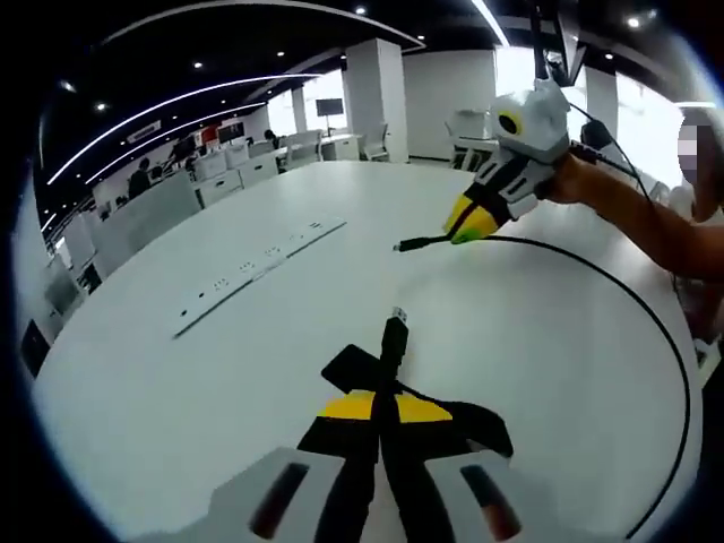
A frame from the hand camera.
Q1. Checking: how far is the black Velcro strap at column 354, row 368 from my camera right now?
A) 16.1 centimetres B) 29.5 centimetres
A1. A) 16.1 centimetres

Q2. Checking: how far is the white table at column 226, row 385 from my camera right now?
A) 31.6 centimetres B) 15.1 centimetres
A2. B) 15.1 centimetres

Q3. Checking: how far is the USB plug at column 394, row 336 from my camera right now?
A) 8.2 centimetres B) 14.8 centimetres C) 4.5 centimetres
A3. B) 14.8 centimetres

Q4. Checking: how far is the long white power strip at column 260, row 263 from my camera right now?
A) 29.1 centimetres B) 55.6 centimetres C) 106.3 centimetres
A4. A) 29.1 centimetres

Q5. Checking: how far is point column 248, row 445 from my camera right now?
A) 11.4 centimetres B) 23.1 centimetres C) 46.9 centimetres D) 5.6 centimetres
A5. A) 11.4 centimetres

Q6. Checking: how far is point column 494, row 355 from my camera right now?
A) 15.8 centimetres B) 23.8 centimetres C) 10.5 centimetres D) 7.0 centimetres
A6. A) 15.8 centimetres

